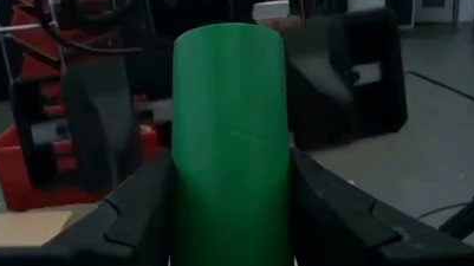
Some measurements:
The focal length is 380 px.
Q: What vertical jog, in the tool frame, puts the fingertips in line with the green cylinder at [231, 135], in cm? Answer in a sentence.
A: The green cylinder at [231, 135] is 1.8 centimetres up.
